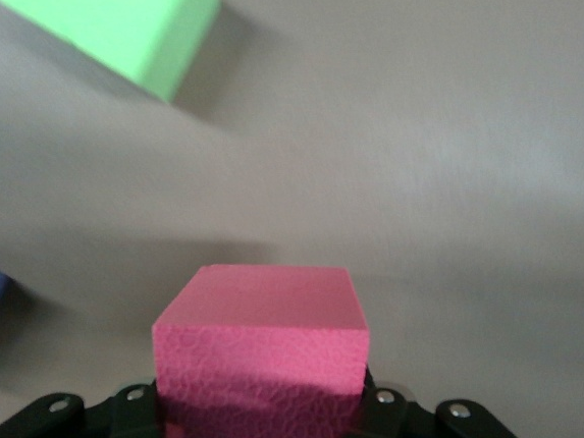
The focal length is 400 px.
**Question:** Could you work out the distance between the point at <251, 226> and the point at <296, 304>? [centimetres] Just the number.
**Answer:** 11.0

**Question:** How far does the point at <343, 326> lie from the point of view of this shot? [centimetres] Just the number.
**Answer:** 10.9

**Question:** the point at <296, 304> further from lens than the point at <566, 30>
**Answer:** no

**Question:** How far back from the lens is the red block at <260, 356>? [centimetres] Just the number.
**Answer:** 10.7

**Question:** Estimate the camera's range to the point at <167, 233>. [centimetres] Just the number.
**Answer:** 22.5

